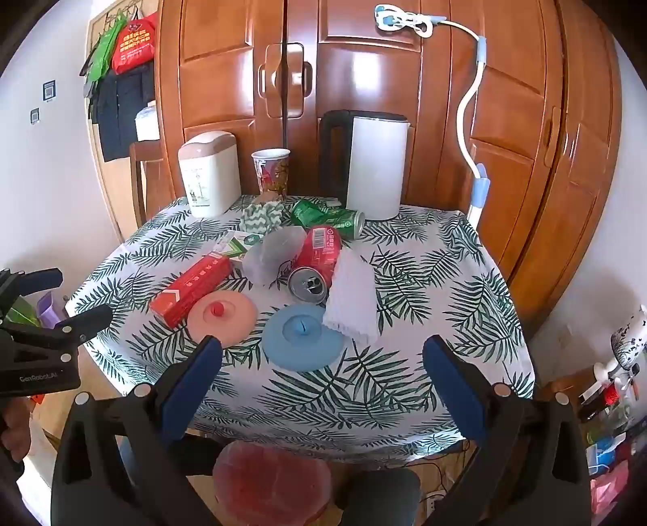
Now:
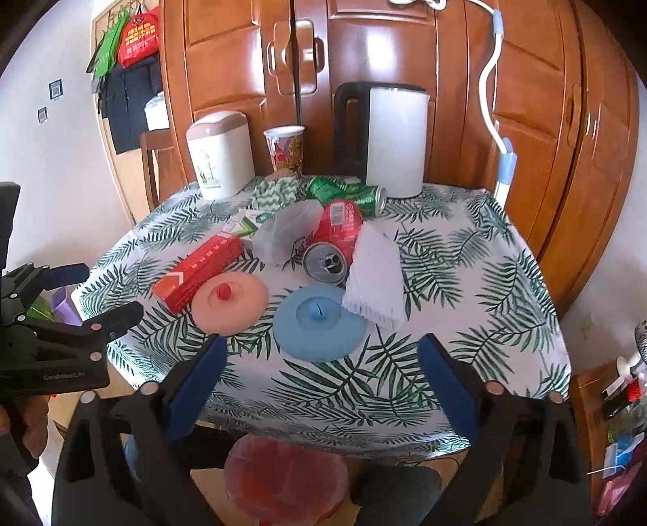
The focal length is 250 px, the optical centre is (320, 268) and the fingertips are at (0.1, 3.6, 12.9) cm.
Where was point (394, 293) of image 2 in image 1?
[368, 311]
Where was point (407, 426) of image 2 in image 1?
[383, 428]
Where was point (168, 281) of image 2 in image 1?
[165, 298]
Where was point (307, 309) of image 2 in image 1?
[292, 325]
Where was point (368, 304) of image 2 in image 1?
[346, 322]
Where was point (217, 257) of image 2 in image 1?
[209, 277]
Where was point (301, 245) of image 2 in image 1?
[286, 268]
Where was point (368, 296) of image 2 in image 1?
[346, 314]
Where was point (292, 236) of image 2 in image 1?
[278, 259]
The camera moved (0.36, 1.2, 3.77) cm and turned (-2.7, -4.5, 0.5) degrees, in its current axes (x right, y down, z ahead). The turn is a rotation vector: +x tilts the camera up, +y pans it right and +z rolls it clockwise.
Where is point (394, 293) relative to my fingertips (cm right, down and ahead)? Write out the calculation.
In image 1: (368, 311)
Lens distortion: small
With the camera's turn undone = (368, 311) rotated by (2.7, 4.5, -0.5) degrees = (389, 299)
Shift in y = 299 - 293 = 6 px, too small to triangulate
Depth by eye ≈ 24.8 cm
Right of the camera ≈ 7.6 cm
Down from the camera ≈ 2.5 cm
From the fingertips = (right, down, depth) - fingertips = (7.6, 2.5, 24.8) - (0.1, 3.6, 12.9) = (7.5, -1.1, 11.9) cm
Between the fingers? no
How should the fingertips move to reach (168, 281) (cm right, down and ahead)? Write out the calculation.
In image 1: (165, 298)
Lens distortion: too large to triangulate
Depth by eye ≈ 27.6 cm
Right of the camera ≈ -19.4 cm
Down from the camera ≈ 1.6 cm
From the fingertips = (right, down, depth) - fingertips = (-19.4, 1.6, 27.6) - (0.1, 3.6, 12.9) = (-19.5, -2.0, 14.7) cm
Between the fingers? no
